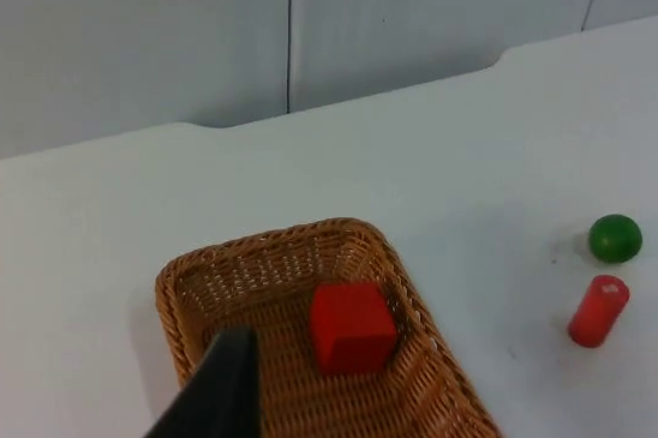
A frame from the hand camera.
To turn away from the green ball, should the wrist camera pan left or right?
Left.
Should a rope on the green ball be pulled leftwards to centre it in the frame?
Yes.
With the camera turning rightward, would whatever is at the centre of the current view leave the shot earlier or later than the red cylinder located at [605, 298]?
Earlier.
The arm nudges the red cylinder located at [605, 298] directly toward the red cube located at [352, 322]. In which image direction does the red cylinder located at [605, 298] move, left or right?
Left.
